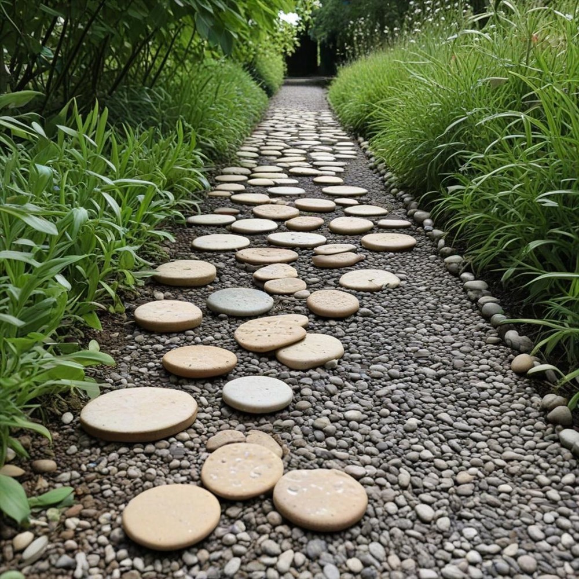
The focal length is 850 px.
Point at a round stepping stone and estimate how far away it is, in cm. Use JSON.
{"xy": [138, 414], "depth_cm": 210.9}
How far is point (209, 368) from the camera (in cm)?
232.9
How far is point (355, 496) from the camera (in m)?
1.91
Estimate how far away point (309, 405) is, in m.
2.23
